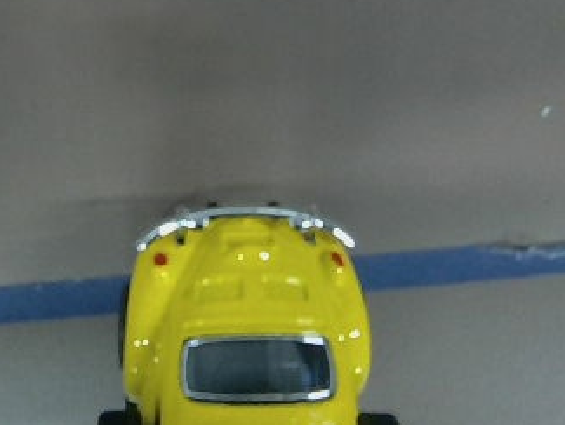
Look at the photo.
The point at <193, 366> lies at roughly 5.6 in from the camera.
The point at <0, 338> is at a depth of 7.2 in.
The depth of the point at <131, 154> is 6.7 in.
